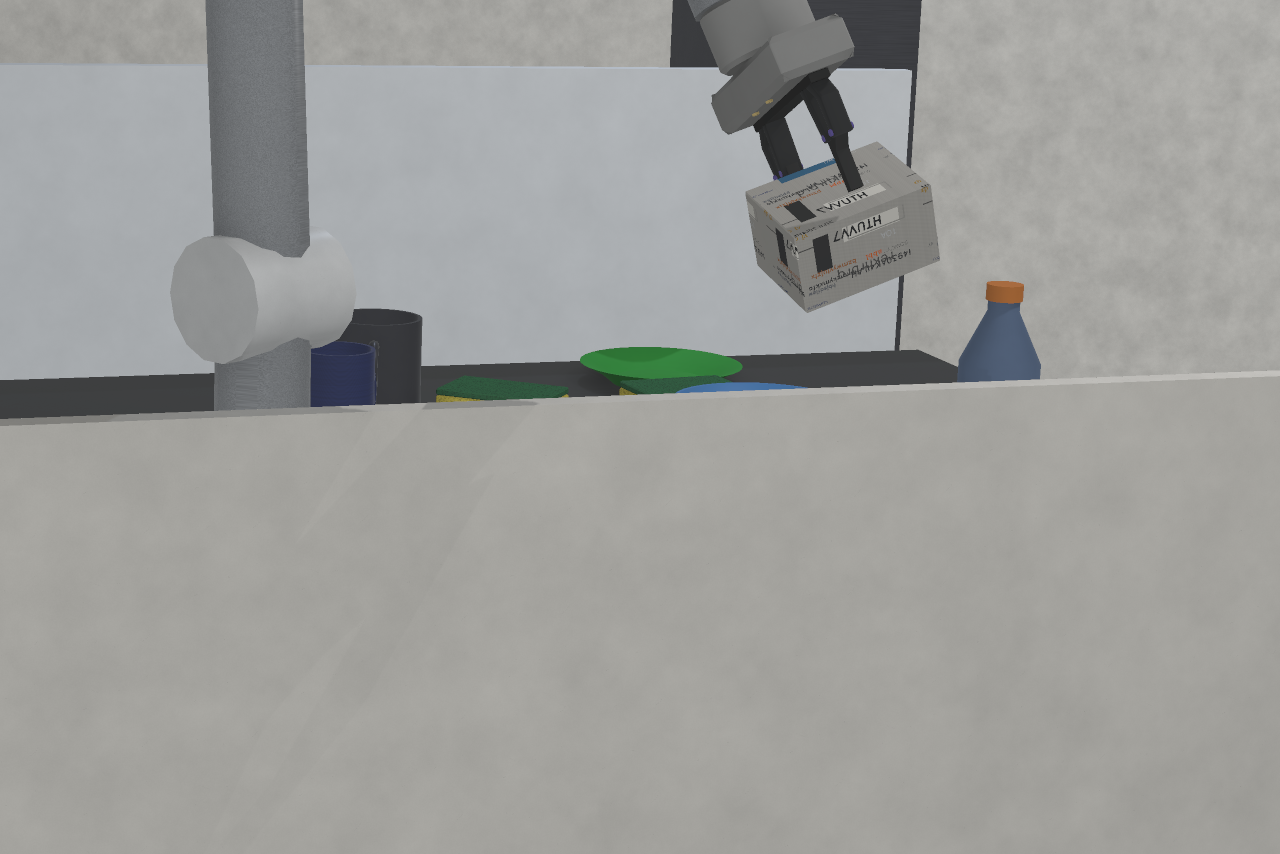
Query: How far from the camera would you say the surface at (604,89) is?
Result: 9.7 ft
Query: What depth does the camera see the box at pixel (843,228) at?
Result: 5.8 ft
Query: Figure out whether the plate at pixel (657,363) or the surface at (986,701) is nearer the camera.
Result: the surface at (986,701)
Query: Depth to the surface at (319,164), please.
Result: 9.4 ft
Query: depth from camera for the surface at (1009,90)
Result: 18.8 ft
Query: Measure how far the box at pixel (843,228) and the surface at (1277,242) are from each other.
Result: 13.2 ft
